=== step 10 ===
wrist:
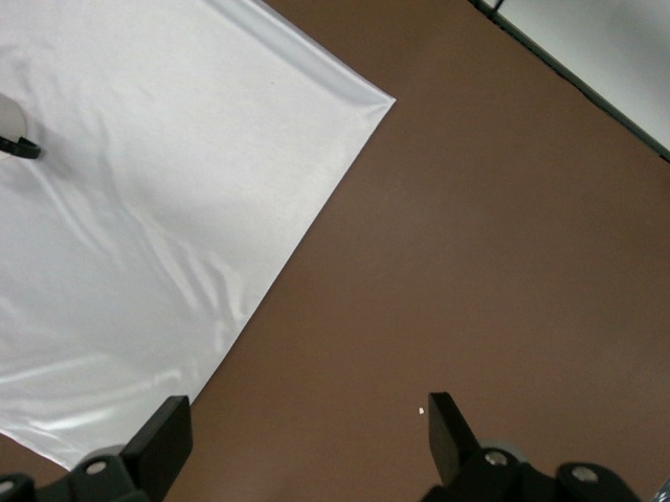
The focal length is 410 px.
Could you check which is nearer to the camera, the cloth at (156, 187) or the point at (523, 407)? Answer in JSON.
{"estimate": "cloth at (156, 187)"}
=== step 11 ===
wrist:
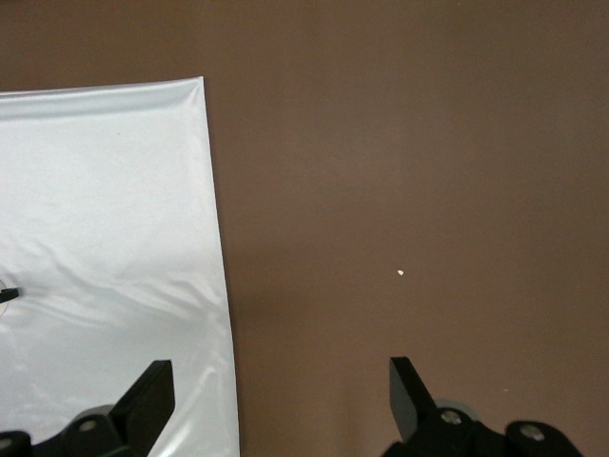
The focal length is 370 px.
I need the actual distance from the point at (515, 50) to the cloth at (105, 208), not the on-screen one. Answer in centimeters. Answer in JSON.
{"estimate_cm": 73.7}
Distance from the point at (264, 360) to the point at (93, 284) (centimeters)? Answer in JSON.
{"estimate_cm": 32.1}
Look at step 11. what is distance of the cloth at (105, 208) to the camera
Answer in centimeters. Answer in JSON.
{"estimate_cm": 61.6}
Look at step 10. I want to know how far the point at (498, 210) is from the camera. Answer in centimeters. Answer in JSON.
{"estimate_cm": 59.4}
